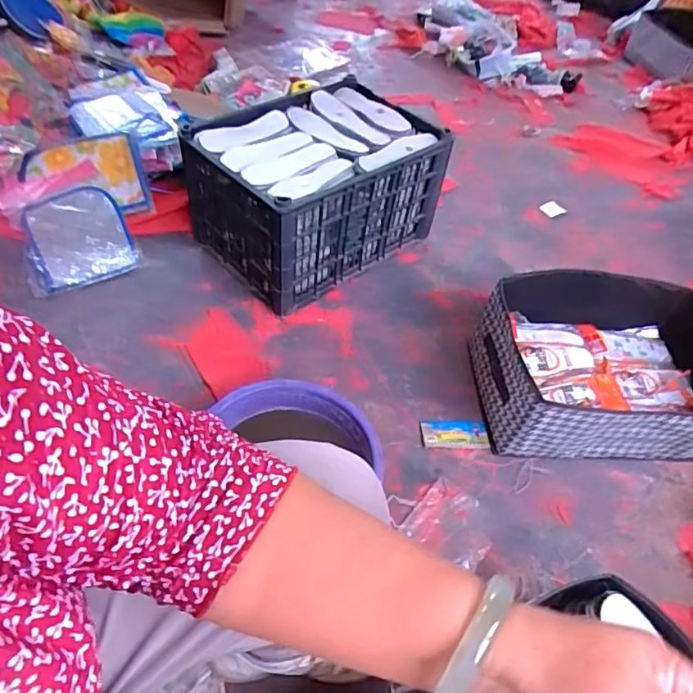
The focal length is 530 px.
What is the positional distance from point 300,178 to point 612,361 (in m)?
0.72

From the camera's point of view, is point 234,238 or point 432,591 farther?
point 234,238

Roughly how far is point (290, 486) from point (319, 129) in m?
1.03

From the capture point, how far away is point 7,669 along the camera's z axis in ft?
0.69

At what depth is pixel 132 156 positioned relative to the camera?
1.33 m

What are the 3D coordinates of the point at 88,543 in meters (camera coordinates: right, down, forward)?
(-0.122, 0.093, 0.249)

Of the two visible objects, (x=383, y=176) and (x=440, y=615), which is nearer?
(x=440, y=615)

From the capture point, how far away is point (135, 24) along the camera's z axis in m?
2.30

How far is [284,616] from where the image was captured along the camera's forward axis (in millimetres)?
290

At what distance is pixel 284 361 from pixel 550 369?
0.52 meters

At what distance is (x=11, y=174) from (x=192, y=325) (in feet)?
2.15

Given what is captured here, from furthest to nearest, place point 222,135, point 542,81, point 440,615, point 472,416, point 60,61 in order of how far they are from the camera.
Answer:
1. point 542,81
2. point 60,61
3. point 222,135
4. point 472,416
5. point 440,615

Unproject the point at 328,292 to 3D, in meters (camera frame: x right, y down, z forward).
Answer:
(-0.040, -0.123, 1.216)

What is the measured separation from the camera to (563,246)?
4.542 ft

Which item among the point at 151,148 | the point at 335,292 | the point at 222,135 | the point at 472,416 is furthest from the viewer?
the point at 151,148

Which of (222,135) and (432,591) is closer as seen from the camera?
(432,591)

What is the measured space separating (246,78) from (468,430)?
1522 millimetres

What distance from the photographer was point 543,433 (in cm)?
87.3

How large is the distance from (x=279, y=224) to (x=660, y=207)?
1210 mm

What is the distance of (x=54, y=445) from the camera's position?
0.21 m

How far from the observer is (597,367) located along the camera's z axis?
103.2 cm

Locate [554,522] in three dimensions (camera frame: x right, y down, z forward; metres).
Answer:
(0.347, 0.292, 0.880)

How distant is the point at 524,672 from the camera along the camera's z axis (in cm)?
24.8
